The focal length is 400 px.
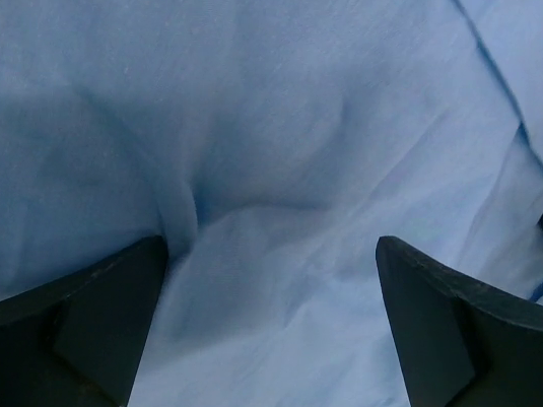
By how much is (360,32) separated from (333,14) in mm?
12

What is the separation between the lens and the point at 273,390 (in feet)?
0.675

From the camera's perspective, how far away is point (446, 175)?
180mm

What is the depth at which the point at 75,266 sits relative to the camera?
138 millimetres

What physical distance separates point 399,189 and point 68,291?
0.134 m

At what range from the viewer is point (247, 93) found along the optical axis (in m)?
0.134

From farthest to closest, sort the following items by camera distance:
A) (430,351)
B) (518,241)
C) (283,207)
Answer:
(518,241), (283,207), (430,351)

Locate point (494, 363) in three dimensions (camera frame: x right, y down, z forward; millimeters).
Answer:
(38, 28, 67)

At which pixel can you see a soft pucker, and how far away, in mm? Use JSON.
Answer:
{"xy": [188, 209], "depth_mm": 136}

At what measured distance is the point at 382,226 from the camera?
182 millimetres

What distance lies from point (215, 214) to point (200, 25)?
0.062 m

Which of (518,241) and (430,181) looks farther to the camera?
(518,241)

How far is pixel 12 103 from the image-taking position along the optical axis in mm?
112

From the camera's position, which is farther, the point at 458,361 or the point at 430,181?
the point at 430,181

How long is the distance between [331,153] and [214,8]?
0.066m

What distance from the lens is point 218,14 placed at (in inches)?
4.77

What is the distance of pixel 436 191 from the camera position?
0.602 ft

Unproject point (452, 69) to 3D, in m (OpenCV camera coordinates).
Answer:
(0.073, -0.054, 0.157)
